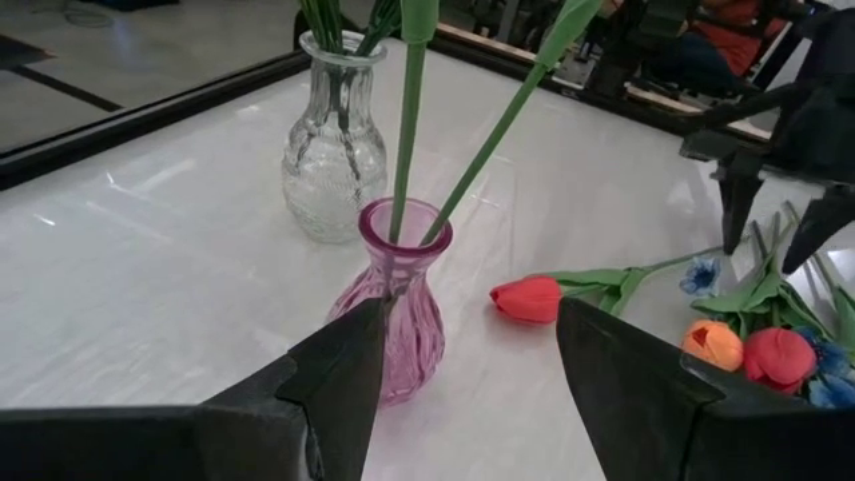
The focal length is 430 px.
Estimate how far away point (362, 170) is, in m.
0.281
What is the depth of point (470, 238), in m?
0.359
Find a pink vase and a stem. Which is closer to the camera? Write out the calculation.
Pink vase: pixel (393, 279), depth ≈ 17.5 cm
Stem: pixel (539, 68), depth ≈ 13.5 cm
Comparison: 13.5 < 17.5
Closer to the camera: stem
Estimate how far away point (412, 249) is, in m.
0.163
